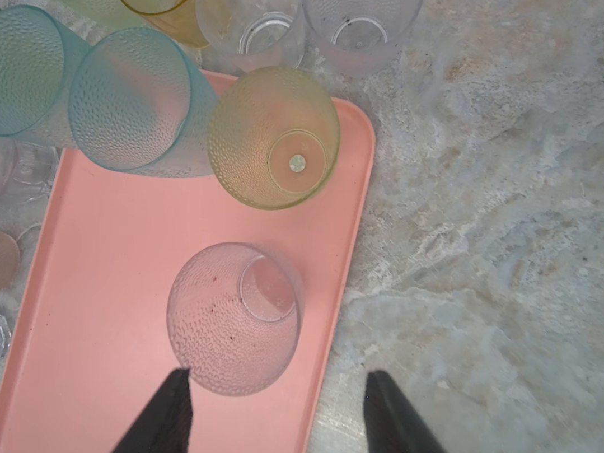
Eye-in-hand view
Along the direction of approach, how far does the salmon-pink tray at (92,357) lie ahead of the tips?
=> About 16.9 centimetres.
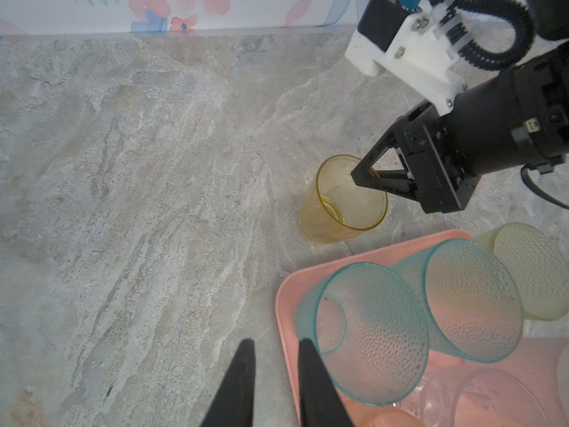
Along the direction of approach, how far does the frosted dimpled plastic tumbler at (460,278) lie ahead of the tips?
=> About 8.8 centimetres.
